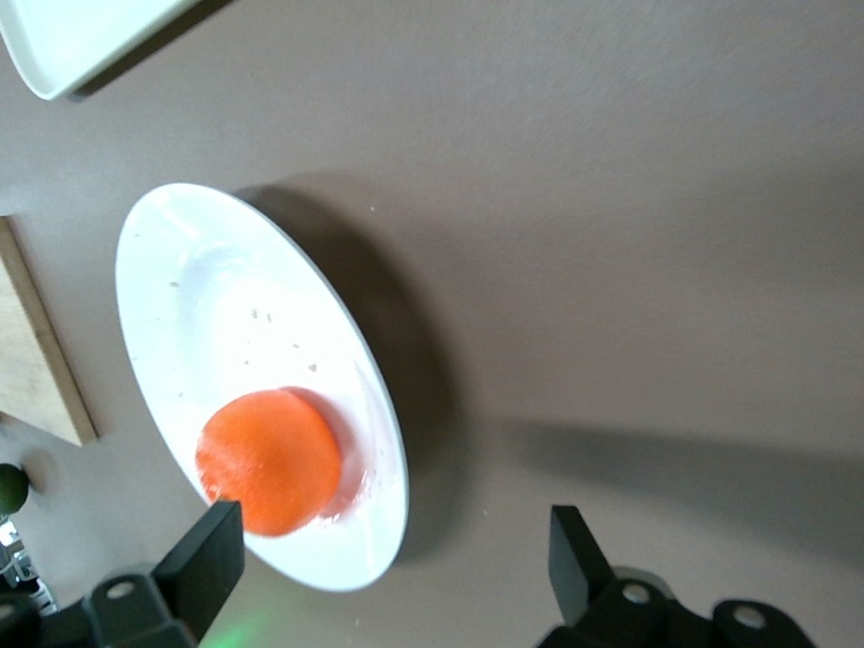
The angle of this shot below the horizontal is 48 deg.
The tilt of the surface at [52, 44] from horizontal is 2 deg.
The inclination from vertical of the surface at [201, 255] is 57 deg.
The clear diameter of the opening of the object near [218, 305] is 21 cm.
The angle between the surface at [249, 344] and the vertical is 88 deg.
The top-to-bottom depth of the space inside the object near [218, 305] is 3 cm.
